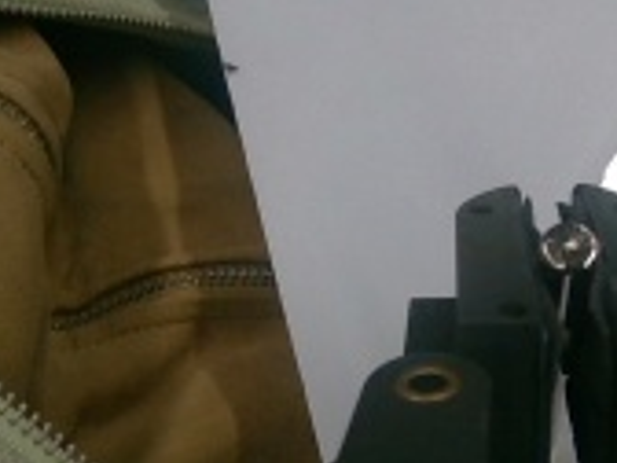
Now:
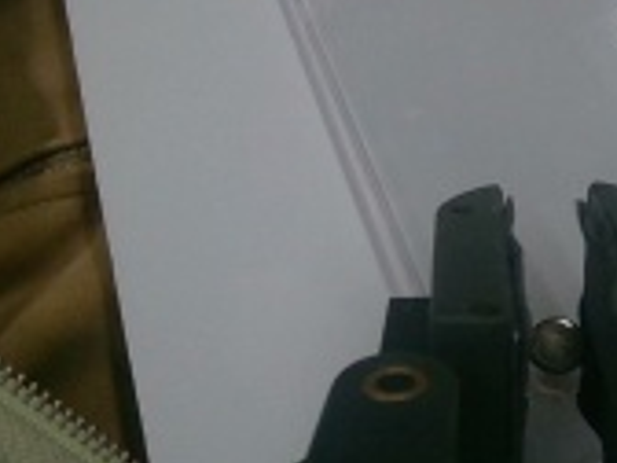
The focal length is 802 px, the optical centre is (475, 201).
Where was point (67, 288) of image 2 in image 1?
[191, 430]
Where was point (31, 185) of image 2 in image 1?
[143, 306]
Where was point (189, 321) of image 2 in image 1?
out of view
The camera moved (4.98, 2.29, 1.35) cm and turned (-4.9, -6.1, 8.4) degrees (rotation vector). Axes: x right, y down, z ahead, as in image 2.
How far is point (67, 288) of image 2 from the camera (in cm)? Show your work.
In image 1: (191, 430)
Lens distortion: small
With the camera's turn undone = (191, 430) rotated by (4.9, 6.1, -8.4) degrees = (318, 383)
Shift in x = 318 - 67 = 251 px
Pixels from centre = 318 - 475 = -157 px
Depth = (focal length × move right - pixels from centre × move ahead) / shift = (802 × 4.98 - (-157) × 1.35) / 251 = (3993.96 - (-211.95)) / 251 = 4205.91 / 251 = 16.8 cm
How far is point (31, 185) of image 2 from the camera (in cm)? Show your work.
In image 1: (143, 306)
Lens distortion: small
With the camera's turn undone = (143, 306) rotated by (4.9, 6.1, -8.4) degrees = (254, 274)
Shift in x = 254 - 31 = 223 px
Pixels from centre = 254 - 475 = -221 px
Depth = (focal length × move right - pixels from centre × move ahead) / shift = (802 × 4.98 - (-221) × 1.35) / 223 = (3993.96 - (-298.35)) / 223 = 4292.31 / 223 = 19.2 cm
